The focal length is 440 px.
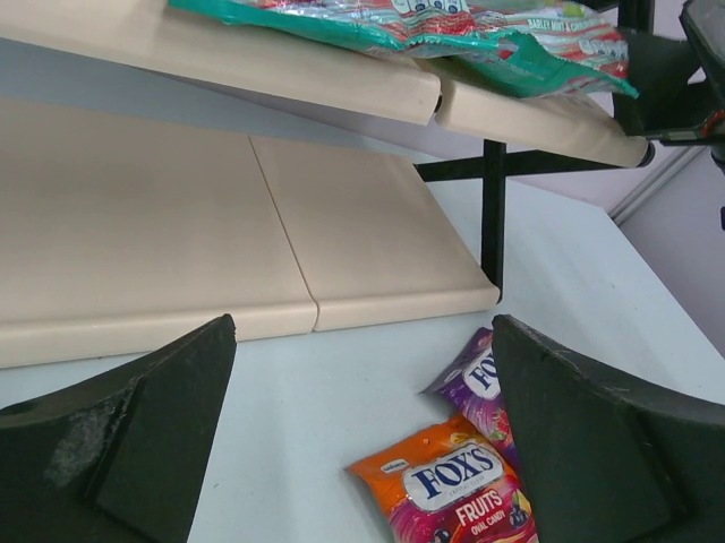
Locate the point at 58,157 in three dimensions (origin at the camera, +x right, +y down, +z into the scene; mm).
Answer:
(-243, -93, 345)

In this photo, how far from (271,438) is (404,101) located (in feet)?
0.742

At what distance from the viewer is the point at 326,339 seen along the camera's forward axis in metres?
0.370

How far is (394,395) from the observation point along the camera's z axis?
36.0cm

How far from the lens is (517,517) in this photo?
29.6 centimetres

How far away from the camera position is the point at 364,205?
0.476 meters

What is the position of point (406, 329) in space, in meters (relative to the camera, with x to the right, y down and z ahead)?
(0.037, 0.051, 0.416)

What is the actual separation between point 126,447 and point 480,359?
34.9cm

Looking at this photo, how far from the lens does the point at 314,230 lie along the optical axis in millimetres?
417

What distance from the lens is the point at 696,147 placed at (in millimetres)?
804

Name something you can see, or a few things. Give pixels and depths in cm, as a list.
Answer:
- black frame post (492, 210): 51.0 cm

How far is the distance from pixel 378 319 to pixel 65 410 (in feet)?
1.087

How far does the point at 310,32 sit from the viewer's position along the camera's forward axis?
17.4 centimetres

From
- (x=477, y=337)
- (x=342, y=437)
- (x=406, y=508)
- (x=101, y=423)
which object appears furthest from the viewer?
(x=477, y=337)

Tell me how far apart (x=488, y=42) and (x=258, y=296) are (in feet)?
0.755

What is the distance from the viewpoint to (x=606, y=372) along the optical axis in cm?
9.4

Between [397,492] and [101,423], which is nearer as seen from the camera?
[101,423]

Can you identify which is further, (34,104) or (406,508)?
(34,104)
